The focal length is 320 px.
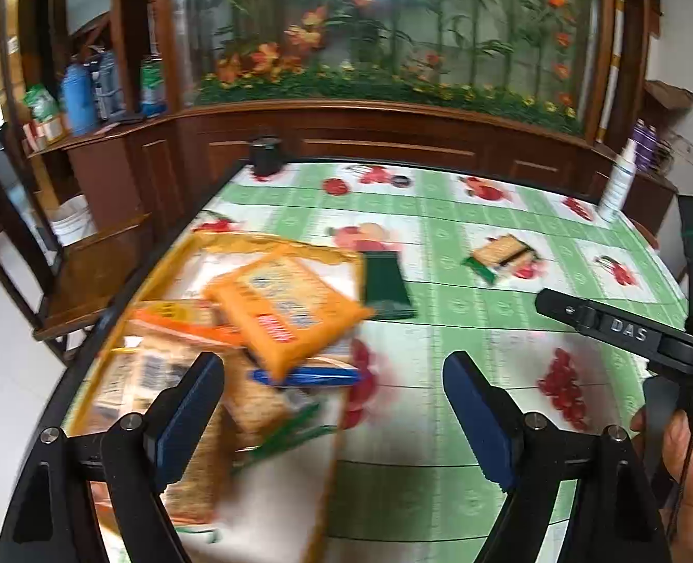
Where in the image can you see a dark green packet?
[386, 280]

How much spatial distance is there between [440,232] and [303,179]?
9.39 inches

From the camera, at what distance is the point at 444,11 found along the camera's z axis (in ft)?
2.68

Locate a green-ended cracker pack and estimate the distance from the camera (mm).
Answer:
(500, 255), 343 mm

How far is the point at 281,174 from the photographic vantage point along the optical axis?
0.52 meters

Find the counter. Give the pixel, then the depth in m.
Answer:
(453, 259), 0.363 m

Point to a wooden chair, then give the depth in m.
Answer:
[89,259], 0.746 m

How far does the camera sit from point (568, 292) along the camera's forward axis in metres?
0.33

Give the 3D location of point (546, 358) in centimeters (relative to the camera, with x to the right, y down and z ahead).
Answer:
(19.4, 7.6, 26.0)

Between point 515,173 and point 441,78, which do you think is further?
point 515,173

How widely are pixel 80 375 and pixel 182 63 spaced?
1.30 metres

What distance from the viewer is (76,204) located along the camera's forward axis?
4.152 feet

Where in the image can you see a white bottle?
(617, 181)

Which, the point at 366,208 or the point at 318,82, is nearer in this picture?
the point at 366,208

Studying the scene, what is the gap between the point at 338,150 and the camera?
116.3 centimetres

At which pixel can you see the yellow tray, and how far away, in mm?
(266, 241), 315 mm

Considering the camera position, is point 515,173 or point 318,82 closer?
point 318,82

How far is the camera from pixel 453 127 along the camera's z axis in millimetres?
1061

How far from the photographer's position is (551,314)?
173 millimetres

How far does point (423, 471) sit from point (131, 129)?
1.42 meters

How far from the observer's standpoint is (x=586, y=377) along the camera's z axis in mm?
239

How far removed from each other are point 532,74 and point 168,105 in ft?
4.95

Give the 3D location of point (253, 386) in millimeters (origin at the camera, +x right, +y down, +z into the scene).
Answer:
(-60, 69, 196)
